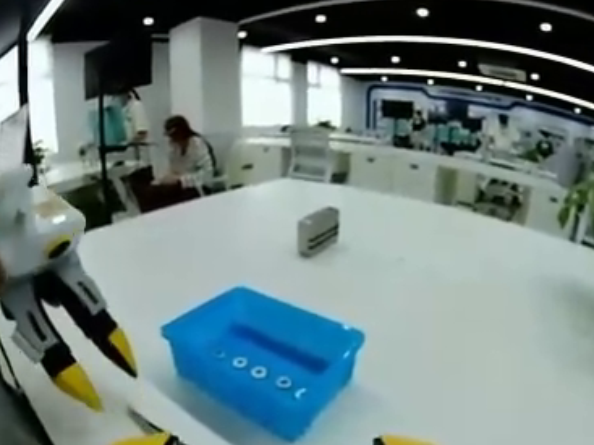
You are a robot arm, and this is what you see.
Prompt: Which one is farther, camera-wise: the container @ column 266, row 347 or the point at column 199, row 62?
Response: point at column 199, row 62

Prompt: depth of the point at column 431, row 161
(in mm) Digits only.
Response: 2580

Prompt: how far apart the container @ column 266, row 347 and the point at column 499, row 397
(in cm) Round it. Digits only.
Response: 27

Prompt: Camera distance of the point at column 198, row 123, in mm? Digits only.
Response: 4049

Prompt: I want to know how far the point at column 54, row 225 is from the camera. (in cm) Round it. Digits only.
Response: 20

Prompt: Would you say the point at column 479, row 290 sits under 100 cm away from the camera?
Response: yep

